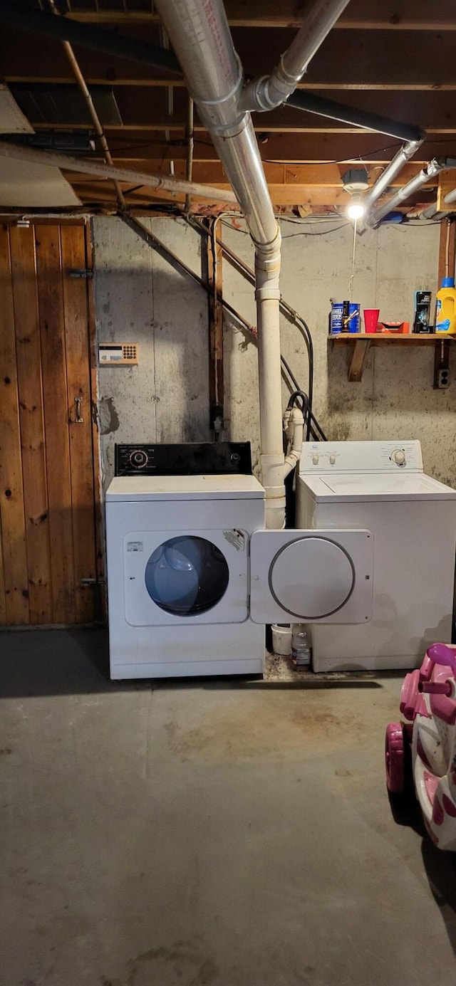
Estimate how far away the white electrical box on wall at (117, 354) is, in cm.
334.4
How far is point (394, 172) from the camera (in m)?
2.535
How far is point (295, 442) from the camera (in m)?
3.330
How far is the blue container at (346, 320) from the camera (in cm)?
326.4
